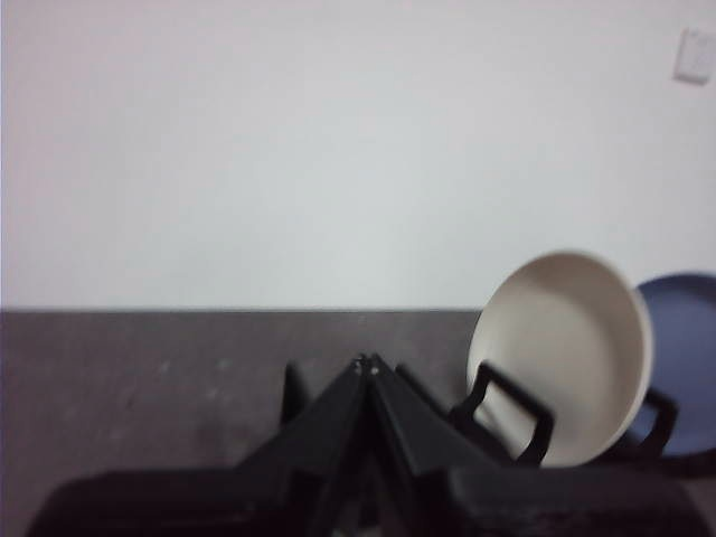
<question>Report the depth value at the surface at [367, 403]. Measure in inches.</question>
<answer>It's 4.4 inches away.</answer>
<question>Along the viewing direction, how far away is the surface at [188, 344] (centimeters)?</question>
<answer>Its depth is about 63.6 centimeters.</answer>
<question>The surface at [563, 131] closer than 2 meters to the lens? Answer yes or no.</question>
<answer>yes</answer>
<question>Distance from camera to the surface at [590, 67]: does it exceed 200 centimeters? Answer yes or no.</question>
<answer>no</answer>
